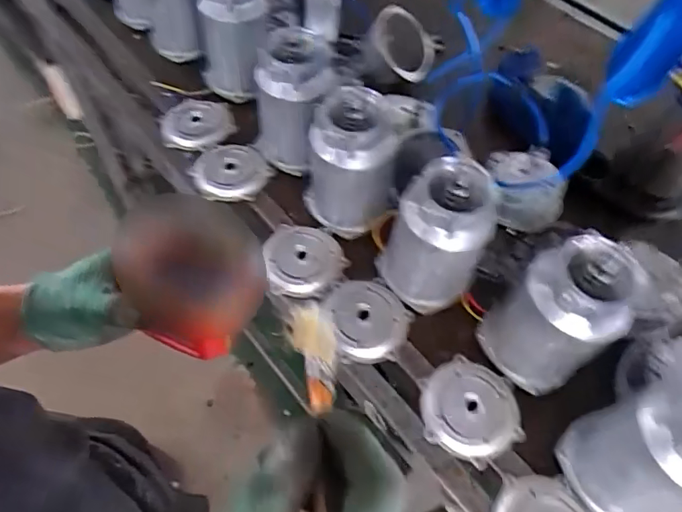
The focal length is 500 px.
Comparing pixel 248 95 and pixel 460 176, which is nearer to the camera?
pixel 460 176

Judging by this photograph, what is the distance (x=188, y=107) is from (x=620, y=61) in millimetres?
742

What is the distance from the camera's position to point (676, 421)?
494 mm

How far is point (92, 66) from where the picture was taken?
1107 millimetres

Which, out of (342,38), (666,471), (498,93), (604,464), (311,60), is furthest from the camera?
(342,38)

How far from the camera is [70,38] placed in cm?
113.1

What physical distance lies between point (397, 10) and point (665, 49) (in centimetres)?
57.3

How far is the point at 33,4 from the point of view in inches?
46.06

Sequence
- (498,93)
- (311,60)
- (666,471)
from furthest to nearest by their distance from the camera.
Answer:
(498,93) → (311,60) → (666,471)

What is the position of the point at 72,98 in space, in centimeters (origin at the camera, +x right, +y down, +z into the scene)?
(-73.2, -43.1, 136.1)

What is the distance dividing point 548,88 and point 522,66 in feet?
0.56

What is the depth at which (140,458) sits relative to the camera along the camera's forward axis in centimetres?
48.6

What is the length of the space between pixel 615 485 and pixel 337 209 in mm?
558

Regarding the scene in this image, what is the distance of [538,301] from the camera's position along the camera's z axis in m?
0.58

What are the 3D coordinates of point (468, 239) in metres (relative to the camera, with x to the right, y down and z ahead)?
(0.158, -0.020, 0.618)

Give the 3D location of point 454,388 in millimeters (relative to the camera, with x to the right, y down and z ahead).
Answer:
(155, 181, 679)

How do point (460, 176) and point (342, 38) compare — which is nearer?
point (460, 176)

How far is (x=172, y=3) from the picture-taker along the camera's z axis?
38.63 inches

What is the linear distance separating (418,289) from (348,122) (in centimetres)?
25.9

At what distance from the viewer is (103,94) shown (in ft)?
3.51

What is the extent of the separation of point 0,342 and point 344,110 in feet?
1.55

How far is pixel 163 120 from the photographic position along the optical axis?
98.0cm

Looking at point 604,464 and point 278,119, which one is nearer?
point 604,464
